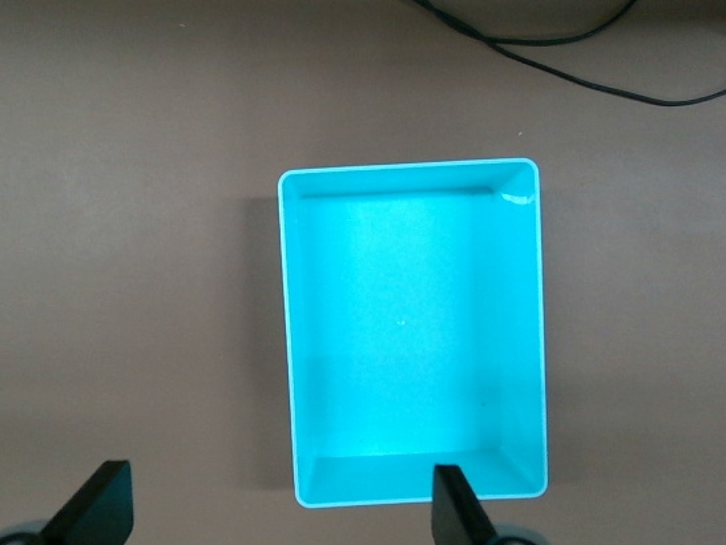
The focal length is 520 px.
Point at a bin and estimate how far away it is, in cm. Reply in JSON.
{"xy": [411, 327], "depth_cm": 57.4}
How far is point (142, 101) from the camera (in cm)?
57.0
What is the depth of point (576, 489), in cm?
58.2
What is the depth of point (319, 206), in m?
0.570
